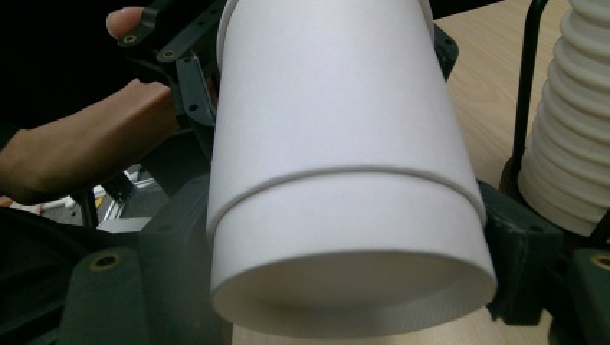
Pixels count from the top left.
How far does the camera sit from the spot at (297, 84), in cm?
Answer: That's 6.2 cm.
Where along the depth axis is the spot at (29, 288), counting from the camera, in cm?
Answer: The depth is 24.2 cm.
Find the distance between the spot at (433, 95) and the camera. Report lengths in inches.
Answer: The depth is 2.7 in.
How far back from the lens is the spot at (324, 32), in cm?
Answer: About 6.7 cm.
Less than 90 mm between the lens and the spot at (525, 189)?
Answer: no
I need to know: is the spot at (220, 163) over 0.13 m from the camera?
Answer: no
